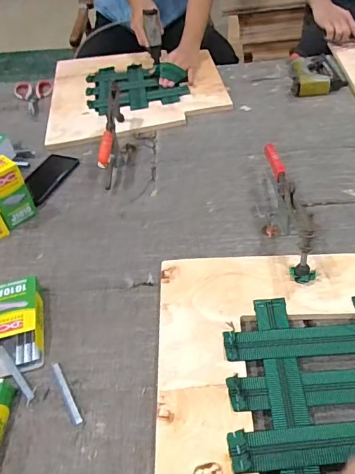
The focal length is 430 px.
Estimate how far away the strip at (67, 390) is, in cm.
58.5
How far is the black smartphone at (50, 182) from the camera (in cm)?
94.5
